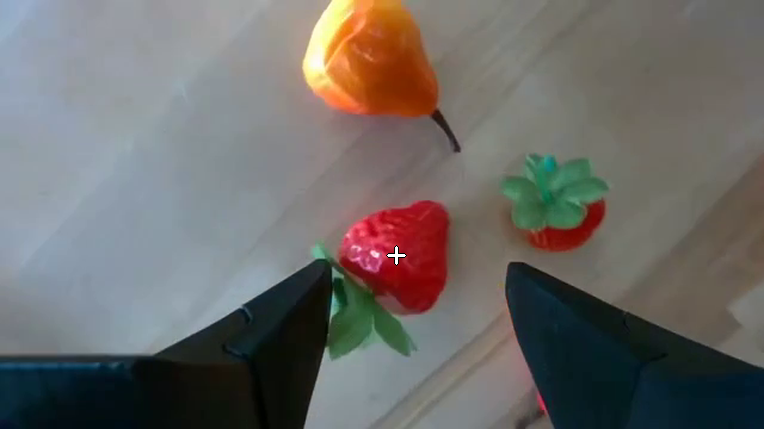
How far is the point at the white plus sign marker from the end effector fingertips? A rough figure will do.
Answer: 14 millimetres
